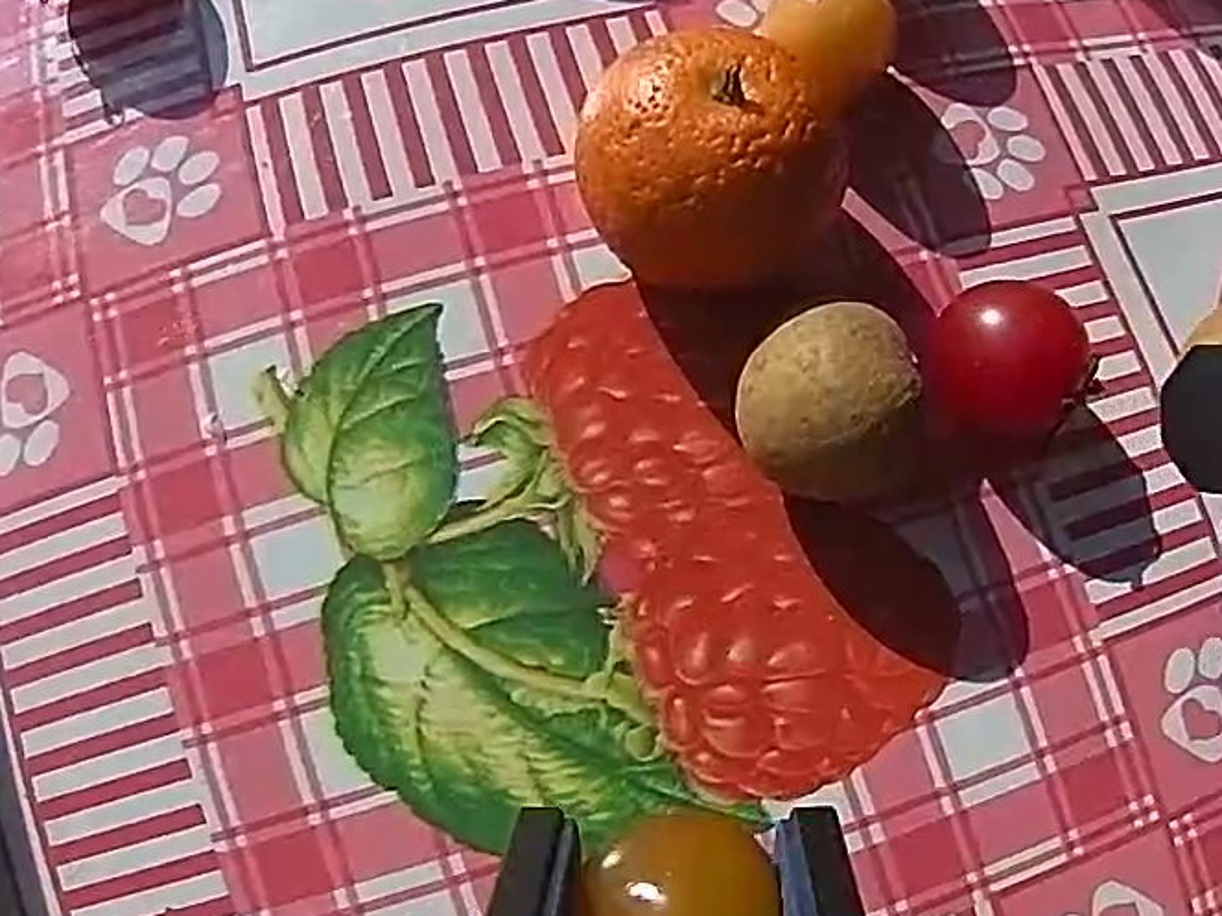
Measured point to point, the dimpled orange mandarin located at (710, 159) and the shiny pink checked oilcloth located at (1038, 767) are 0.09 meters apart.
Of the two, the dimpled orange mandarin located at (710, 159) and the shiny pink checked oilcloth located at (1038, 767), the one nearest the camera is the dimpled orange mandarin.
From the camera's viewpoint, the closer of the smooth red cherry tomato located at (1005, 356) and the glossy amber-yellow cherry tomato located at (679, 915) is the glossy amber-yellow cherry tomato.
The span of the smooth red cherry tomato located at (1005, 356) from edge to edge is 0.02 meters.
